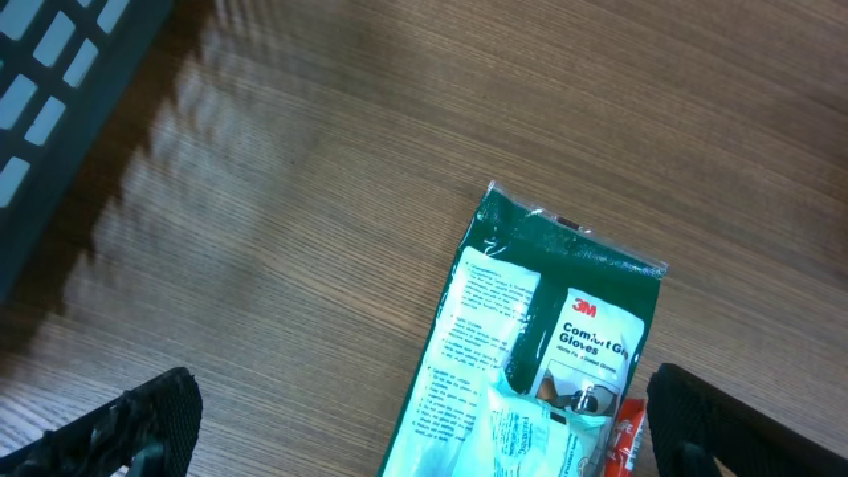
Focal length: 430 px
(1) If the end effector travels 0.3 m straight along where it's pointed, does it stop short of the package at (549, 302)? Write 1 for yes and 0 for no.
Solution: 0
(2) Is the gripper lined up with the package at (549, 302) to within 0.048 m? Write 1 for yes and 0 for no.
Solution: 0
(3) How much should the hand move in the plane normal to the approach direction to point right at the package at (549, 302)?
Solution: right: 0.078 m, then down: 0.082 m
